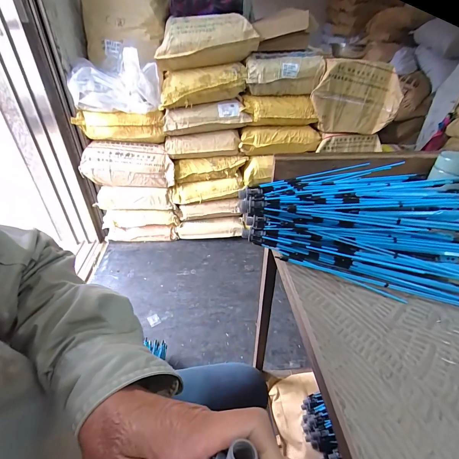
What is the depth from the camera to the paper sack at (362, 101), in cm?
130.8
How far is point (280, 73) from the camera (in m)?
1.247
